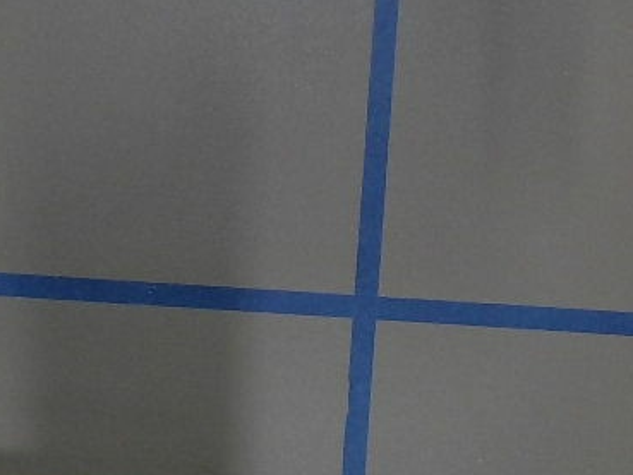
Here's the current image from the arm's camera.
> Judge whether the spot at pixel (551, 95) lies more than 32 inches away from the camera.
no
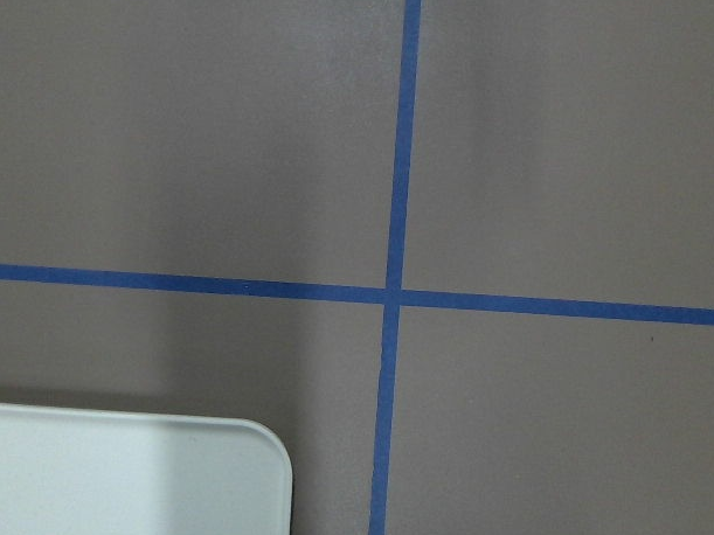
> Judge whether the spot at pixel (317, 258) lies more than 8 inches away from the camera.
yes
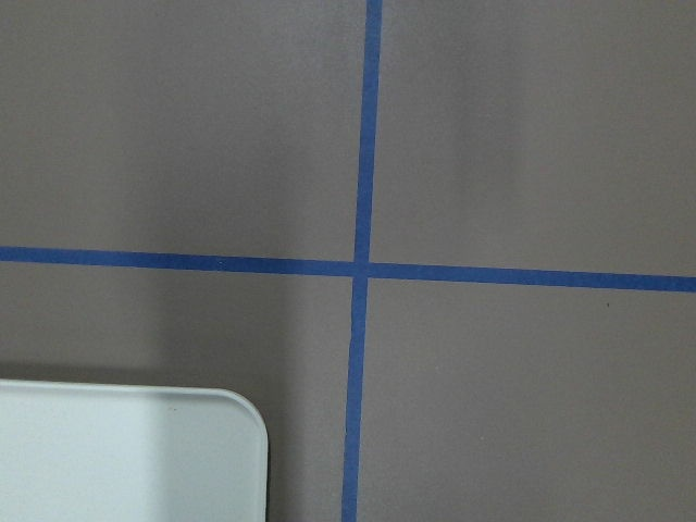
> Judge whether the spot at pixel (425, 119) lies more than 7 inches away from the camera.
yes
